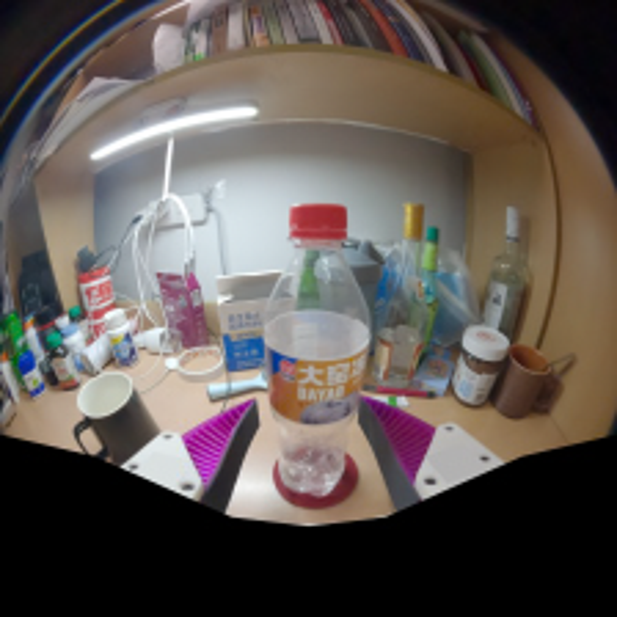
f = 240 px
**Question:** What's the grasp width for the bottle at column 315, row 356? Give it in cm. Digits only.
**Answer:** 5.5

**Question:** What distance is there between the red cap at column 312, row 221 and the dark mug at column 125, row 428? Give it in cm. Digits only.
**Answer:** 26.5

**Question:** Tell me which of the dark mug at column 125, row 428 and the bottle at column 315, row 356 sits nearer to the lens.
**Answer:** bottle

